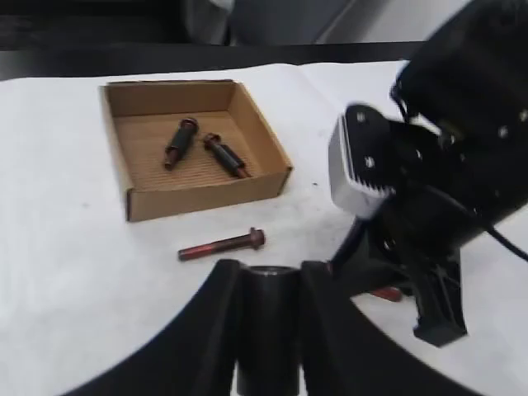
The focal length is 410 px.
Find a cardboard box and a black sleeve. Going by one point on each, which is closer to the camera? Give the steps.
Cardboard box: at (206, 191), depth ≈ 35.7 cm
Black sleeve: at (268, 317), depth ≈ 10.6 cm
Comparison: 10.6 < 35.7
Answer: black sleeve
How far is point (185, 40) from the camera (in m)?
2.054
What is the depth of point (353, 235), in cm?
29.6
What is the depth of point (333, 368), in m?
0.069
